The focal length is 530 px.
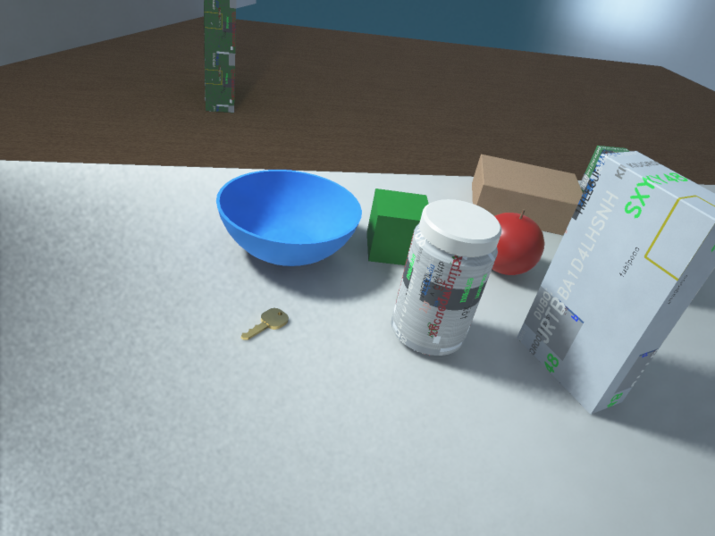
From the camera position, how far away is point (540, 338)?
0.44m

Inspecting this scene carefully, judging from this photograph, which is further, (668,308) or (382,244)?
(382,244)

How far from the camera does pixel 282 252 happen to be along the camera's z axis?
0.45 m

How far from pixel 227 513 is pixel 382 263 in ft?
0.94

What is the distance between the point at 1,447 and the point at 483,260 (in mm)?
327

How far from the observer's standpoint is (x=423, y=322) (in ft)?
1.33

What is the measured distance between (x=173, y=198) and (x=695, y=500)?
52.4cm

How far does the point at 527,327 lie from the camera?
45.1 centimetres

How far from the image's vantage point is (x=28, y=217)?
49.6 cm

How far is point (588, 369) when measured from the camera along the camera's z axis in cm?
40.0

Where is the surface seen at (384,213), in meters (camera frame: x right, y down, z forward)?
(0.026, -0.051, 0.497)

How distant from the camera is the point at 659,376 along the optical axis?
0.45 meters

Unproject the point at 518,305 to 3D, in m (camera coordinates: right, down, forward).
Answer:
(0.154, 0.036, 0.504)

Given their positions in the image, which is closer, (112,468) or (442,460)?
(112,468)

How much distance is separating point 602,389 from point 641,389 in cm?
7.1

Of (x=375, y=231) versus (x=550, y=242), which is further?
(x=550, y=242)

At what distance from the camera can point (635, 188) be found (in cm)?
34.4
